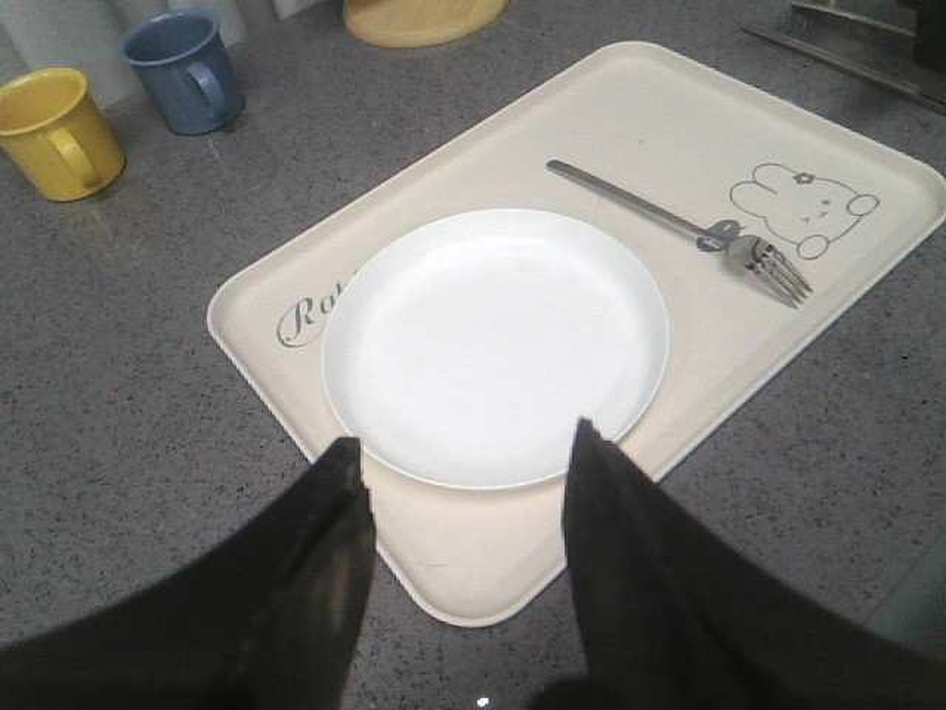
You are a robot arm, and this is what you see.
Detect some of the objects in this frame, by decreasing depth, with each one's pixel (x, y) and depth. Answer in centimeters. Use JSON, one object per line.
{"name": "blue mug", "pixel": [181, 59], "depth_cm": 51.5}
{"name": "yellow mug", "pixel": [52, 126], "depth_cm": 48.7}
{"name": "beige tray", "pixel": [707, 145], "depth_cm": 47.9}
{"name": "metal fork", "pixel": [756, 255], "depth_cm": 40.4}
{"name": "white plate", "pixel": [469, 352], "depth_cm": 39.6}

